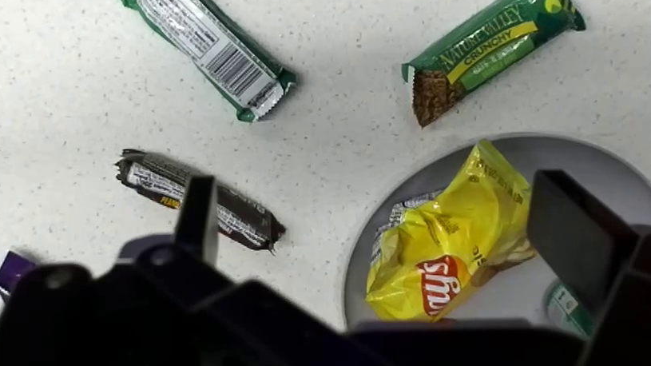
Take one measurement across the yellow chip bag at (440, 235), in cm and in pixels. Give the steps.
True size ~ 7.7 cm
Endpoints: (414, 207), (484, 283)
Apparent size = sqrt((484 - 414)**2 + (283 - 207)**2) = 103 px
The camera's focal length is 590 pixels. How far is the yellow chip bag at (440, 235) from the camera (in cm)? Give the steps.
Depth = focal length * true size / apparent size = 590 * 7.7 / 103 = 44.1 cm
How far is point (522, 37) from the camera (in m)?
0.398
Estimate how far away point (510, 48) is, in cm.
40.0
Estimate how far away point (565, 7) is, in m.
0.396
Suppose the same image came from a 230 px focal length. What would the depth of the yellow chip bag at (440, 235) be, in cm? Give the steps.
Depth = focal length * true size / apparent size = 230 * 7.7 / 103 = 17.2 cm
